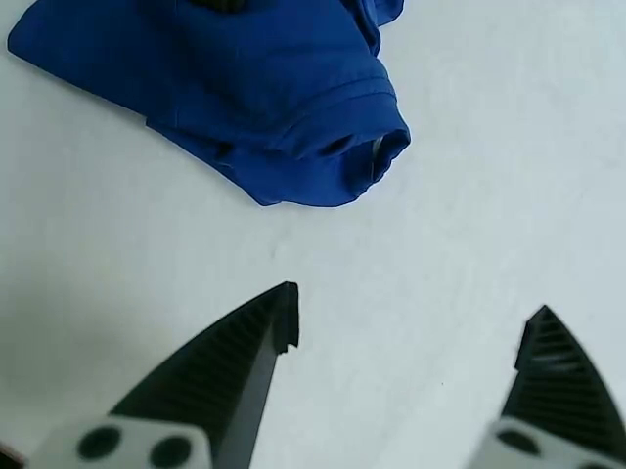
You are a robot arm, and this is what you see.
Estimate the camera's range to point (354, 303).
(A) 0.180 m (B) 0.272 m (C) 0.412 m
(B)
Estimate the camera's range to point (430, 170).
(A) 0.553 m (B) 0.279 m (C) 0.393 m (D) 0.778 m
(B)
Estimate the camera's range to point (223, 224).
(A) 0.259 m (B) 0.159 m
(A)
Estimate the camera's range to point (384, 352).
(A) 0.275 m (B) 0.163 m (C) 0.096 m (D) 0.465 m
(A)
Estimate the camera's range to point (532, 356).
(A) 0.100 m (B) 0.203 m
(A)
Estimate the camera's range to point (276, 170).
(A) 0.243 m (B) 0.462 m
(A)
